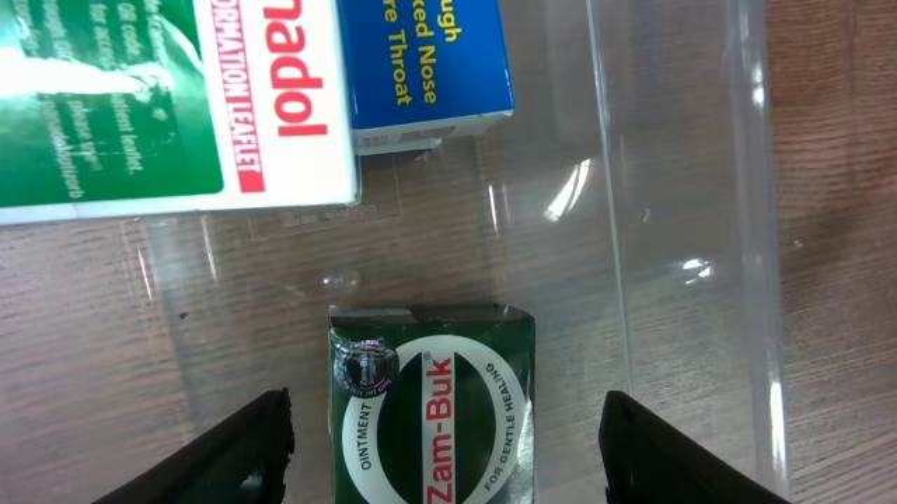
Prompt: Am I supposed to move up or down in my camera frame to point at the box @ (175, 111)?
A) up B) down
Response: A) up

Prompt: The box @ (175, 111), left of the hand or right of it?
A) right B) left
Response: B) left

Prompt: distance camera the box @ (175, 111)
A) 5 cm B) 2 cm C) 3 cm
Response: A) 5 cm

